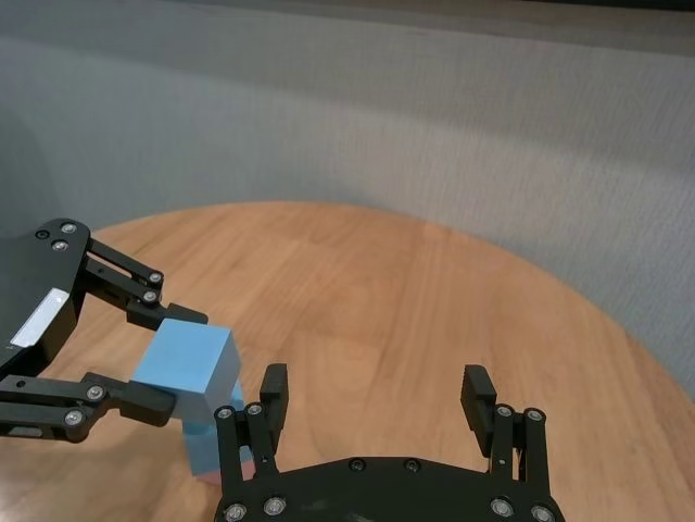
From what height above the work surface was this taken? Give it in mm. 234 mm
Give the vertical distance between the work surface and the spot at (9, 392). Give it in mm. 116 mm
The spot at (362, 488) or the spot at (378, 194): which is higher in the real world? the spot at (362, 488)
